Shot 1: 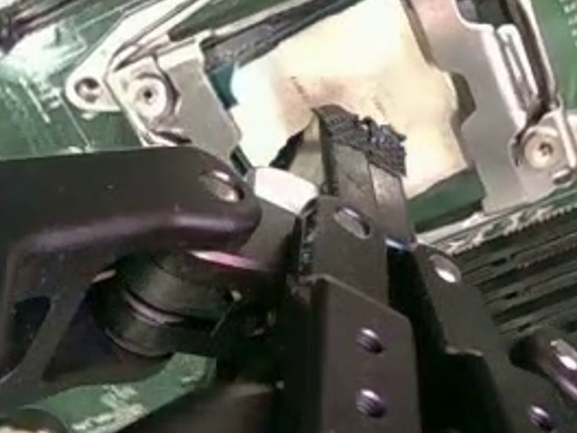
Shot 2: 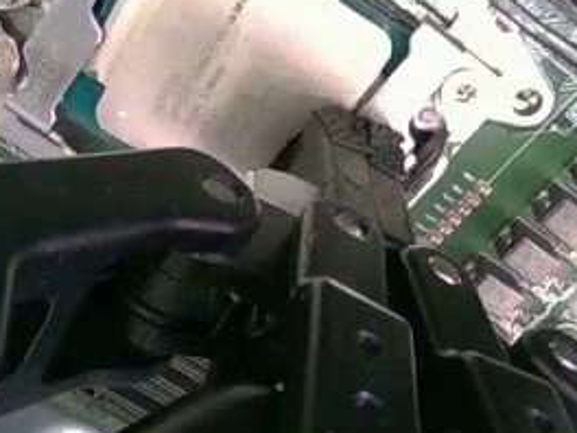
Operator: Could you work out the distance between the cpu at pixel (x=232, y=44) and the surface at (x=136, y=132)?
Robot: Approx. 24 millimetres
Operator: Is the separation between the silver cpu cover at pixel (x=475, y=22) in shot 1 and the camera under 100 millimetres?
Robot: No
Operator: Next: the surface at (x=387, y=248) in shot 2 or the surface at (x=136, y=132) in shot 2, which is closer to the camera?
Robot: The surface at (x=387, y=248) in shot 2
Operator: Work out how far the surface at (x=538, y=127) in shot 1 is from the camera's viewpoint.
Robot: Approx. 183 millimetres
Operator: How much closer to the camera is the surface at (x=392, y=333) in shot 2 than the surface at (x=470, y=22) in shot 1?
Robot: 66 millimetres
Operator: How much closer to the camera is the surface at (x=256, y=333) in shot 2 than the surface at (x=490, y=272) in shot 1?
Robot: 100 millimetres
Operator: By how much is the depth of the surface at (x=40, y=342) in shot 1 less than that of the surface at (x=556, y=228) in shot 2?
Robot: 70 millimetres
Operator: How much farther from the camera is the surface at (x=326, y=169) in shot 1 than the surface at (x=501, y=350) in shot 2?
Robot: 33 millimetres
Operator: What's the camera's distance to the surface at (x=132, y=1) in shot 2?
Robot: Approx. 145 millimetres
